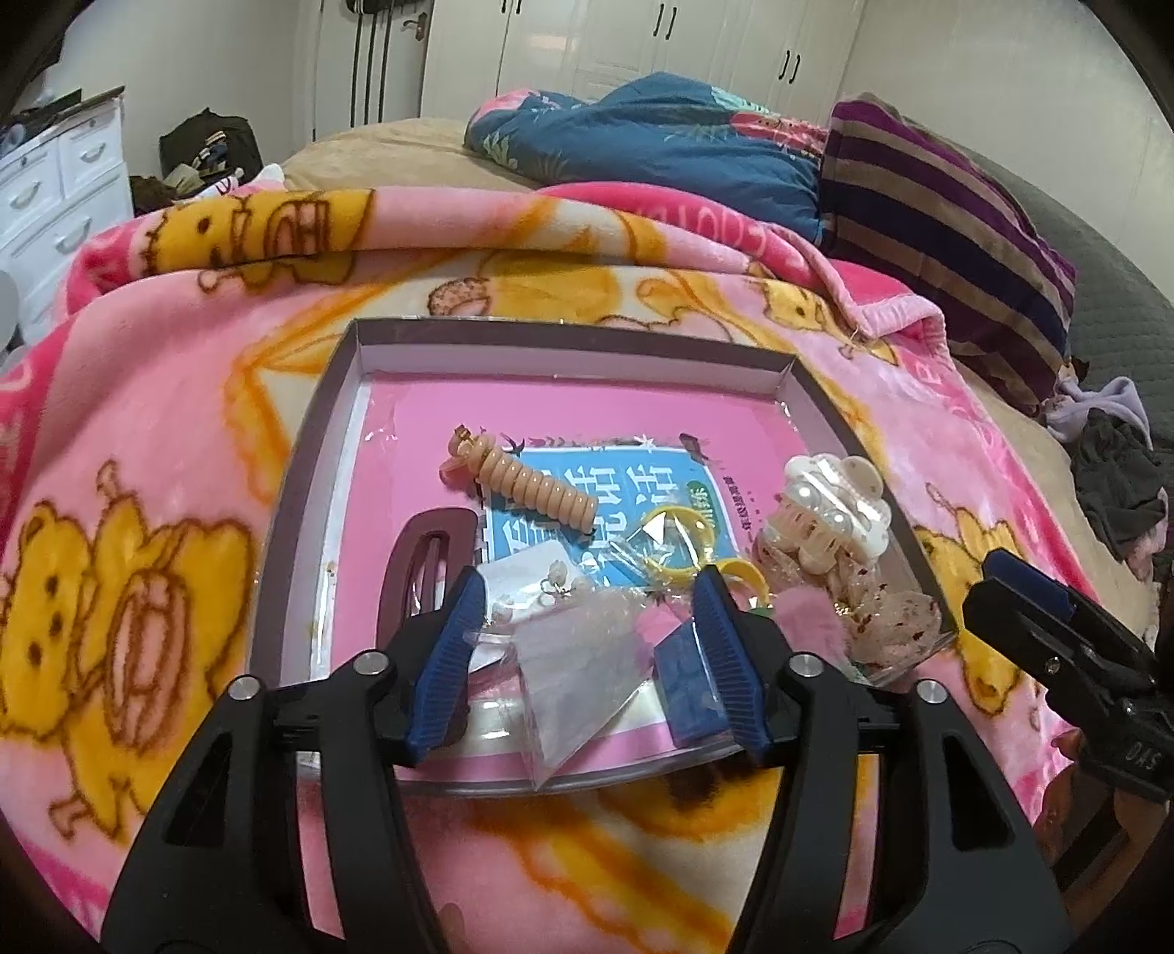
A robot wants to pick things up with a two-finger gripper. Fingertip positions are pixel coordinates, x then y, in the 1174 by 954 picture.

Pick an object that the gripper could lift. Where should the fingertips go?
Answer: [[499, 521], [539, 467]]

